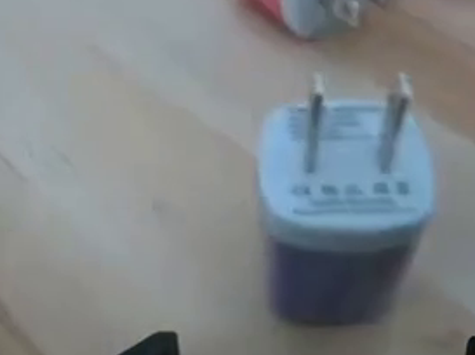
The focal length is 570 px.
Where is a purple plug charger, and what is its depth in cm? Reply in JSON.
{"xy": [343, 207], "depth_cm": 8.9}
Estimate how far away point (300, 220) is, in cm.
8.7
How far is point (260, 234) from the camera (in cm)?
12.9
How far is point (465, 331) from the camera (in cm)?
11.6
